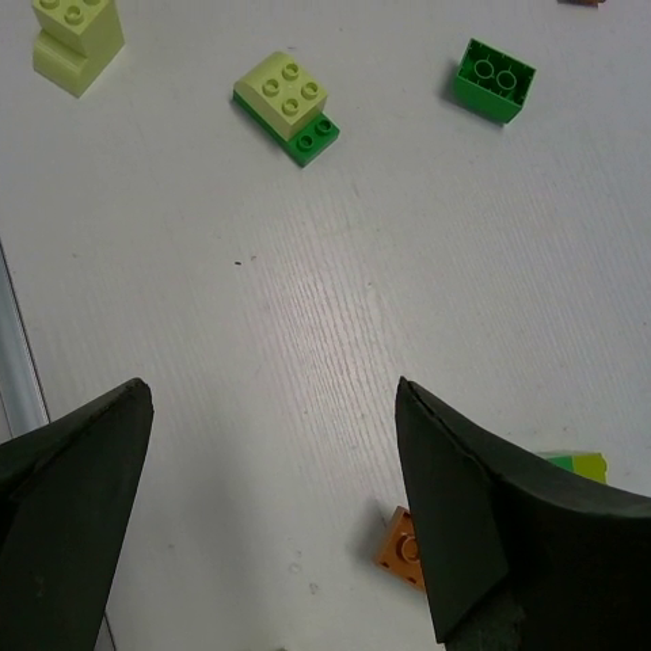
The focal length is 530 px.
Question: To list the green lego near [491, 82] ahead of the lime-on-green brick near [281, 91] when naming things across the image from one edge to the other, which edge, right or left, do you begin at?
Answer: Right

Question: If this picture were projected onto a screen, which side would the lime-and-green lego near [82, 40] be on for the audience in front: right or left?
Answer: Left

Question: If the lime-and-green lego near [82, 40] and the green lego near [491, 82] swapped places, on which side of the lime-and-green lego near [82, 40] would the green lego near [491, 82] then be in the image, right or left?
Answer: Left

